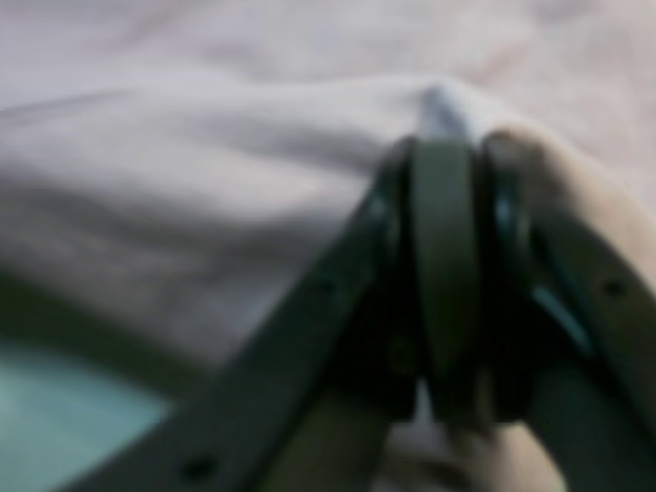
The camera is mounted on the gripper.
For the log: distance between the surface at (578, 393) and the surface at (65, 323)? Measure in mm.
Answer:
Around 141 mm.
Relative to the camera, is the surface at (358, 267) farther off than the surface at (303, 44)? (Y/N)
Answer:
N
How far off is the surface at (587, 465) from whoever took this picture? Measure in mm.
Answer:
Its depth is about 75 mm.
Depth reading at the surface at (65, 323)? Measure in mm.
Answer:
It's 182 mm away.
Depth estimate for the surface at (78, 333), please. Measure in mm.
Answer:
I'd estimate 182 mm.
Find the distance between the surface at (578, 393) and the camera. Measure in mm.
Answer:
Roughly 75 mm.
Need depth of the surface at (330, 454) from the camera. Measure in mm.
Answer:
It's about 76 mm away.
